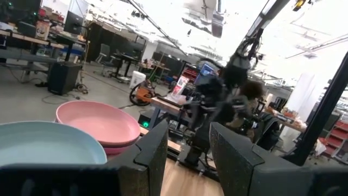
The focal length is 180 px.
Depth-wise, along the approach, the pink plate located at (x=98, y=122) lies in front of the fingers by 13 inches.
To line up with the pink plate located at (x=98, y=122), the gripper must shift left.
